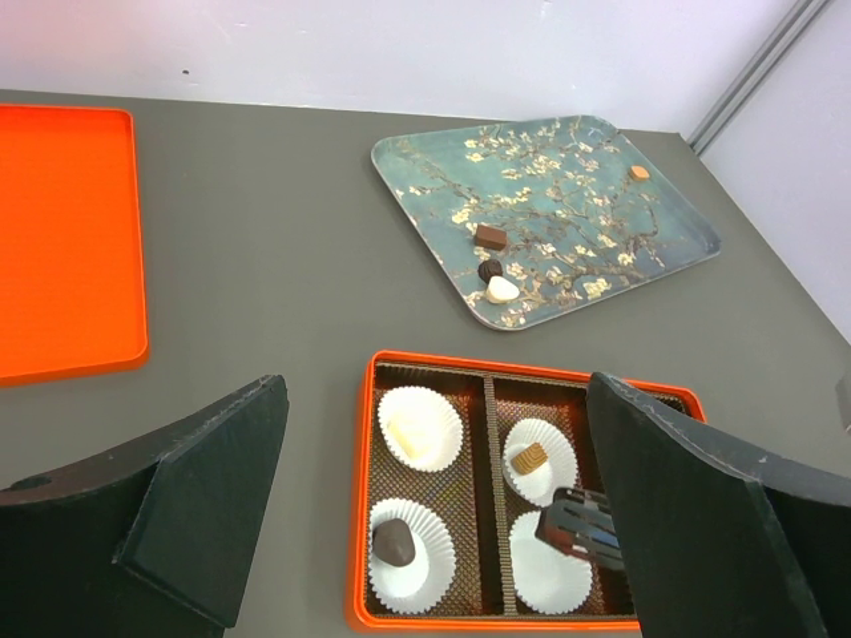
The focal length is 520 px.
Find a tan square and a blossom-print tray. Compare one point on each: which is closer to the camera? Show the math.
Tan square: at (529, 457), depth ≈ 44.4 cm
Blossom-print tray: at (560, 200), depth ≈ 70.4 cm
Depths: 44.4 < 70.4
Closer to the camera: tan square
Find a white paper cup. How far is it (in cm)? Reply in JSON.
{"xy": [545, 577], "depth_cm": 39.3}
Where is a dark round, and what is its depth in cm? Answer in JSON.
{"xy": [489, 269], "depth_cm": 57.4}
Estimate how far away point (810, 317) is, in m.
0.720
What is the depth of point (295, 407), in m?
0.436
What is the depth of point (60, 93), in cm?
57.5
